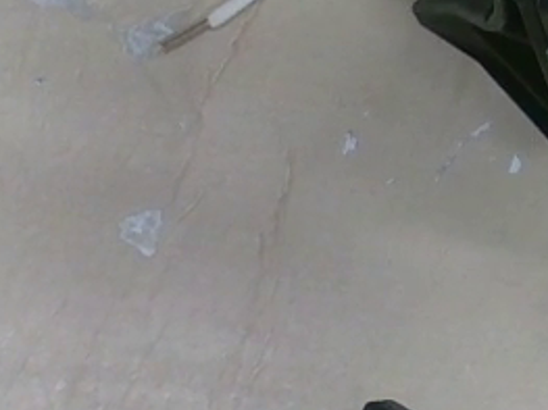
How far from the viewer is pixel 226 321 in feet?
1.137

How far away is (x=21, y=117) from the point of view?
1.010ft

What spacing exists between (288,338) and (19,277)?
0.108 metres

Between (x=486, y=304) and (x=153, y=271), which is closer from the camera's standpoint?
(x=153, y=271)

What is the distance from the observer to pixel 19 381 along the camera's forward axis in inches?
12.78

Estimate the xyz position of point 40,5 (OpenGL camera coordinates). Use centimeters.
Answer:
(-8.0, 6.8, -30.3)

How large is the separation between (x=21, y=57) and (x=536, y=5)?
6.83 inches

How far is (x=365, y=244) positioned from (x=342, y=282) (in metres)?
0.017

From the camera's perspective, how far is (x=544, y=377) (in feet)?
1.306

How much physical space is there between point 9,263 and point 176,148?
0.242 ft

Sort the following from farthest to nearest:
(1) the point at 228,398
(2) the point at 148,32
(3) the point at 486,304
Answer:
1. (3) the point at 486,304
2. (1) the point at 228,398
3. (2) the point at 148,32

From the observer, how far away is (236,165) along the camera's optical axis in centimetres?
33.6

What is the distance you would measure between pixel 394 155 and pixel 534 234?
0.236ft

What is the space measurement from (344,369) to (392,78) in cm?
11.6

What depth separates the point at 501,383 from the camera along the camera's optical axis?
1.286 feet

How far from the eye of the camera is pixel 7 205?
31.1 cm

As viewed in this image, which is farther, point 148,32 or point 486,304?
point 486,304

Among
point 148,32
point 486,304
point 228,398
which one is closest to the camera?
point 148,32

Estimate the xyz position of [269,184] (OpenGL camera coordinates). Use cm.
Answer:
(-0.3, 0.7, -34.2)

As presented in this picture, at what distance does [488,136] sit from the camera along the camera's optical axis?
36.7 cm

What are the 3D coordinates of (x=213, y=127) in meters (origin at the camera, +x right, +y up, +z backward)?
(-0.023, 0.028, -0.331)

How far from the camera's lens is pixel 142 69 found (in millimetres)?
318
